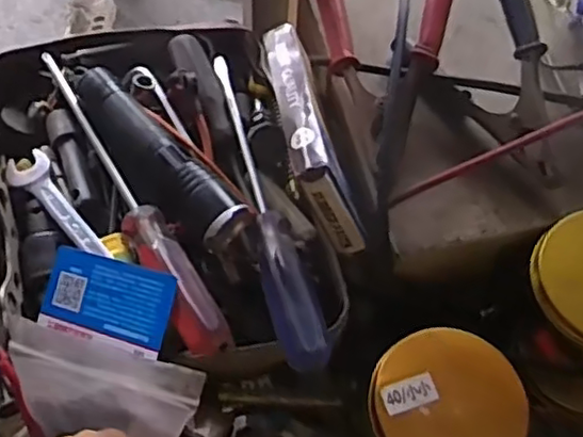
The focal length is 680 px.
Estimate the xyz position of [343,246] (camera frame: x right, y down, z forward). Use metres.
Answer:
(0.030, 0.016, 0.395)

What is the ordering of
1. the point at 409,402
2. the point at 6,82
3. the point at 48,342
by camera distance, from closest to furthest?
the point at 48,342 → the point at 409,402 → the point at 6,82

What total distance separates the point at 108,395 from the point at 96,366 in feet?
0.073

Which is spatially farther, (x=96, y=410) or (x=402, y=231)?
(x=402, y=231)

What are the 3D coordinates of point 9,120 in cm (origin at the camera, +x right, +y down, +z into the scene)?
(-19.3, -6.7, 45.7)

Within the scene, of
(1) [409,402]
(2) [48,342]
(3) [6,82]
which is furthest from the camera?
(3) [6,82]

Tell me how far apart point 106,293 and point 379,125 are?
188 millimetres

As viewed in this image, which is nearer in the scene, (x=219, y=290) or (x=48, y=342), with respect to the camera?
(x=48, y=342)

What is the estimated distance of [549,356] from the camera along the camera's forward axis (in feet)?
1.358

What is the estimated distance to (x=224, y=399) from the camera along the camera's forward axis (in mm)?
408

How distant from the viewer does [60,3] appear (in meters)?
1.795

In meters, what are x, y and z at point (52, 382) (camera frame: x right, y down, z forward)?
(-0.125, 0.085, 0.349)

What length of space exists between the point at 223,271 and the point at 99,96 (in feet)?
0.445

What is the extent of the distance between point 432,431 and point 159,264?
174mm

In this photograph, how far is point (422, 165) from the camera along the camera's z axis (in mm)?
425

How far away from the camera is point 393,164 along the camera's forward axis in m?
0.405

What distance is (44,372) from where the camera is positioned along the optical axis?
1.139 ft

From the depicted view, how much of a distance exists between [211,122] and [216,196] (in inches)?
3.14

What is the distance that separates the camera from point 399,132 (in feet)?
1.329

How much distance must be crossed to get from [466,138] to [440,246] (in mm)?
77

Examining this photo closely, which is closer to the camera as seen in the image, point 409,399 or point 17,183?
point 409,399

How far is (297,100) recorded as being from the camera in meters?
0.391

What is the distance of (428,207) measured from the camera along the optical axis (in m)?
0.407
